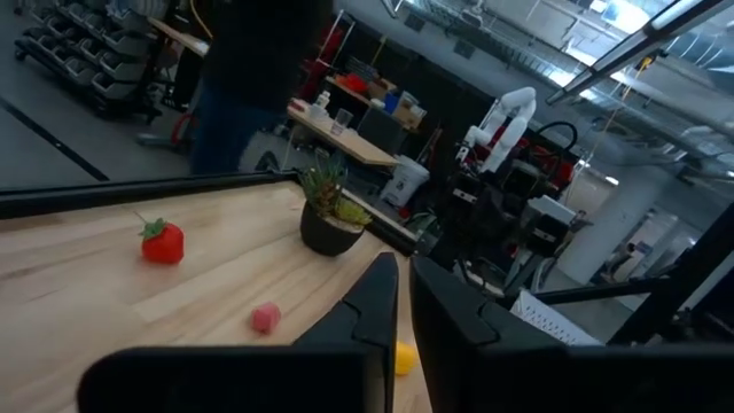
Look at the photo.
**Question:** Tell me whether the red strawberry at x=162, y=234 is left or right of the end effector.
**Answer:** Left

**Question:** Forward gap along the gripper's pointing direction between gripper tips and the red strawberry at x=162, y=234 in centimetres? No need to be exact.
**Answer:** 23 cm

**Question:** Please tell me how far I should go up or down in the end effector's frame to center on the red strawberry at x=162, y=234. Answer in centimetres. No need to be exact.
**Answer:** 9 cm down

